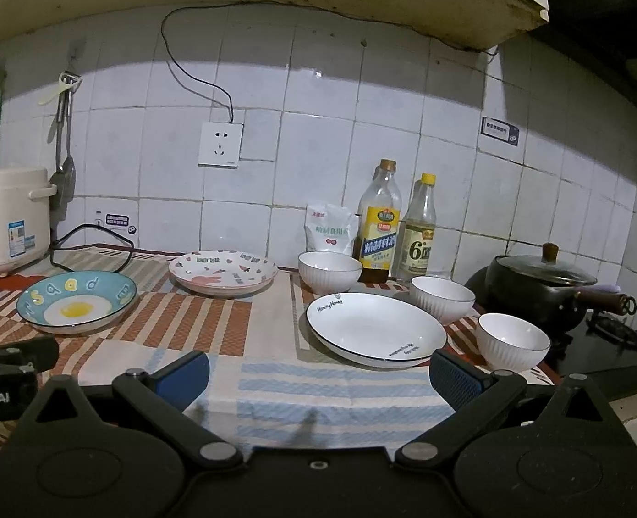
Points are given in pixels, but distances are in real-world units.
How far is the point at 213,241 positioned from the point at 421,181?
478 mm

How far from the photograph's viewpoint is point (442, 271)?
0.815 meters

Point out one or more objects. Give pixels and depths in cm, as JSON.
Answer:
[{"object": "white plate", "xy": [376, 328], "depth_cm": 51.7}]

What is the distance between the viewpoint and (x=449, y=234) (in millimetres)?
789

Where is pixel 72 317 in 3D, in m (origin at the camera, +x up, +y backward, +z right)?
(-0.080, -0.397, -0.358)

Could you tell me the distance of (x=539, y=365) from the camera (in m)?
0.452

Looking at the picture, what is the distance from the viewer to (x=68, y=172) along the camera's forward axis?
632 millimetres

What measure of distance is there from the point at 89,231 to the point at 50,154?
232 millimetres

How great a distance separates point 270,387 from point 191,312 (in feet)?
0.674

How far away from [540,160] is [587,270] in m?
0.431

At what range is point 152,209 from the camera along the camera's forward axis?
70.0cm

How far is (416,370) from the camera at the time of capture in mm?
416

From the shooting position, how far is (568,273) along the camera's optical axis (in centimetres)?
56.9

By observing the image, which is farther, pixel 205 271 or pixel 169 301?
pixel 205 271

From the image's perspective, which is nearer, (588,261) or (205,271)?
(205,271)

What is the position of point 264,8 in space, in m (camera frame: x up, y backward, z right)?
(0.552, -0.594, -0.117)

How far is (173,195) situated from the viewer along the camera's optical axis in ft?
2.287

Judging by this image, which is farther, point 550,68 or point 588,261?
point 588,261
